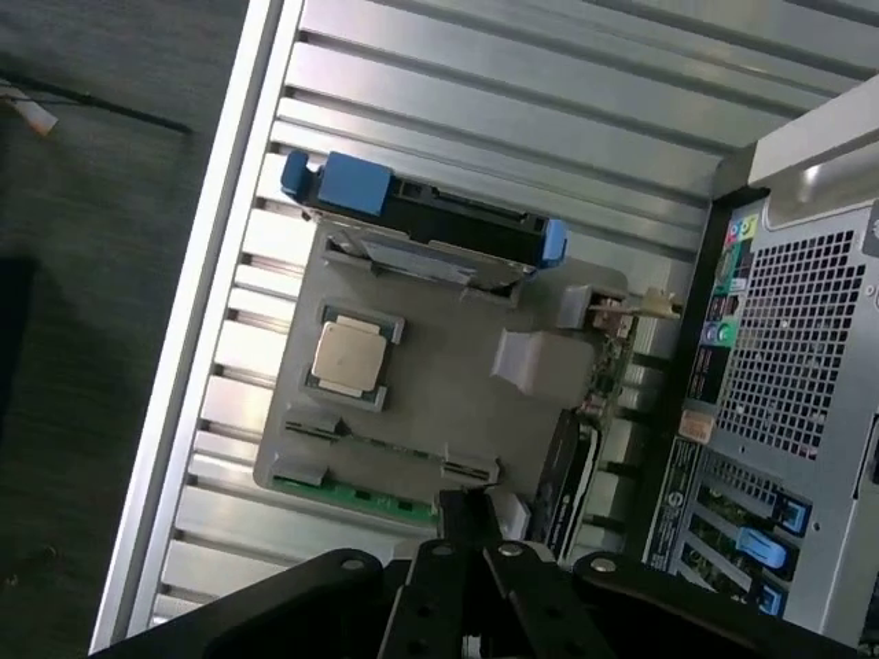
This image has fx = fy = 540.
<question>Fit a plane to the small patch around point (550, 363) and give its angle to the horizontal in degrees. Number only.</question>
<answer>2</answer>
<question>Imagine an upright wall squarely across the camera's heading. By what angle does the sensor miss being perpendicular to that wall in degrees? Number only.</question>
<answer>2</answer>
